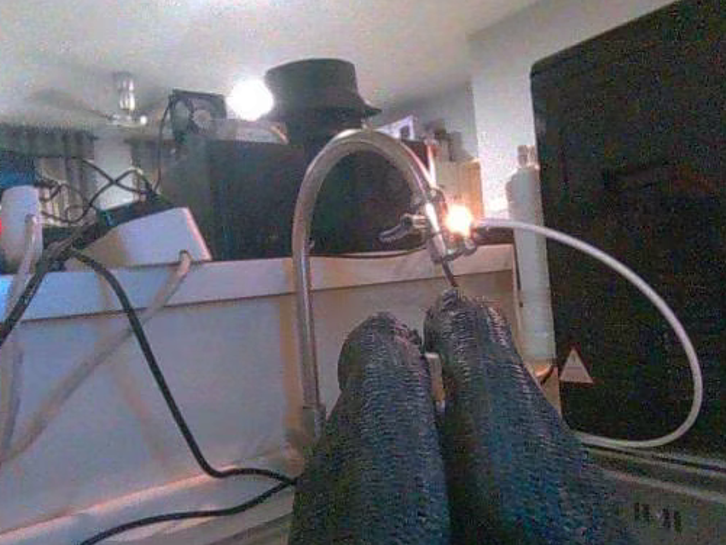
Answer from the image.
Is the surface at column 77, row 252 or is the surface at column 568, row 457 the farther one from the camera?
surface at column 77, row 252

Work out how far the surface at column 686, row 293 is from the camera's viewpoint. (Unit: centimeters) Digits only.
56.8

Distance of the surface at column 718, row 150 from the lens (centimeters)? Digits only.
54.3

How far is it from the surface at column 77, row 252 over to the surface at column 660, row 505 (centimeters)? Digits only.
55.9

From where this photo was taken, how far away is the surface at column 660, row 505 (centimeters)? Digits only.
53.0

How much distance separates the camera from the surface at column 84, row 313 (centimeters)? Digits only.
47.7

